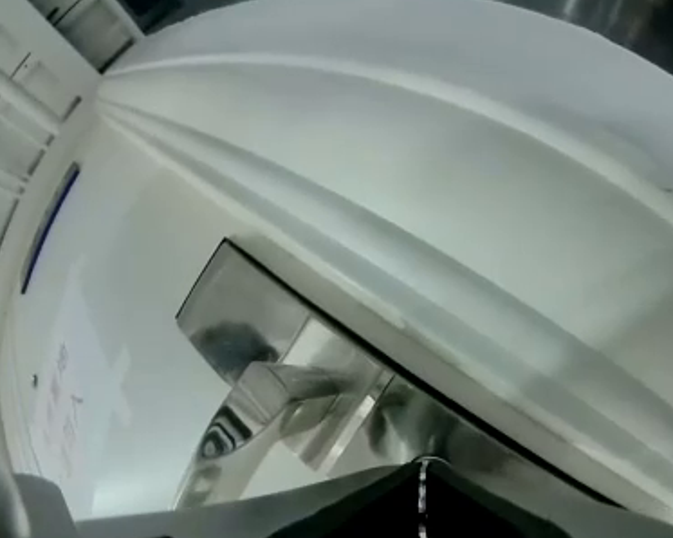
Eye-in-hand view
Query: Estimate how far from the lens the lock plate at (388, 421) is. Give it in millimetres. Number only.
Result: 113
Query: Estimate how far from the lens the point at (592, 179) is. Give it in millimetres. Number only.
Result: 79
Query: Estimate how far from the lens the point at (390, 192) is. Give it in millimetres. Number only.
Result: 125
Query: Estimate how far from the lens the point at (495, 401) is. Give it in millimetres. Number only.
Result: 100
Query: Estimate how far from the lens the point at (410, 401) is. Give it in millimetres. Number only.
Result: 112
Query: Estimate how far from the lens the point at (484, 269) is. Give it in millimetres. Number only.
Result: 97
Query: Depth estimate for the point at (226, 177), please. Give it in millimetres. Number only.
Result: 189
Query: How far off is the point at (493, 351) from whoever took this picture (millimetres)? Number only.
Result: 90
